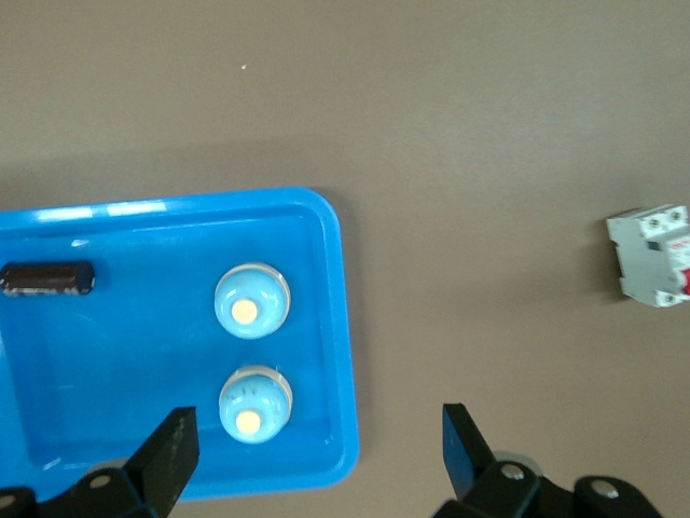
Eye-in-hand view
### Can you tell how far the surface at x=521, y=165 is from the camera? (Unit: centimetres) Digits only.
35.9

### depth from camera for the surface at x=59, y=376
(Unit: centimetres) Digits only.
37.6

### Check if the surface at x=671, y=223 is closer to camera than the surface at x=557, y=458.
yes

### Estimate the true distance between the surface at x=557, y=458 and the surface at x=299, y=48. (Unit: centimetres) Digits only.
44.5

